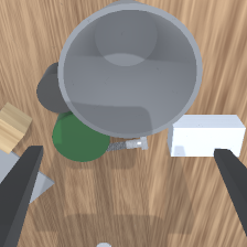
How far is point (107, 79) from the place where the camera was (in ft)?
0.757

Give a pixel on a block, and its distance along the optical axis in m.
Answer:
(7, 128), 0.257 m

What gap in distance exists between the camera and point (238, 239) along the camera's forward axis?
0.374 m

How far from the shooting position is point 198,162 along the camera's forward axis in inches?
12.39

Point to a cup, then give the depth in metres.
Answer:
(130, 69), 0.249 metres

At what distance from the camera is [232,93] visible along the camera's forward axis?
0.903ft

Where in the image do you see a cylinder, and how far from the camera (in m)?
(51, 91), 0.238 m

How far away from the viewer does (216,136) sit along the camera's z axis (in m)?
0.268

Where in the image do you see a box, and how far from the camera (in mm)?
(205, 135), 268 mm

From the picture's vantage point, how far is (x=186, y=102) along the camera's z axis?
17.7 cm

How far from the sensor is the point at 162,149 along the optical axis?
30.6cm

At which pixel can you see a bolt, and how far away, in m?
(129, 144), 0.289 m

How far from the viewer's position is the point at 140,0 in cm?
23.3
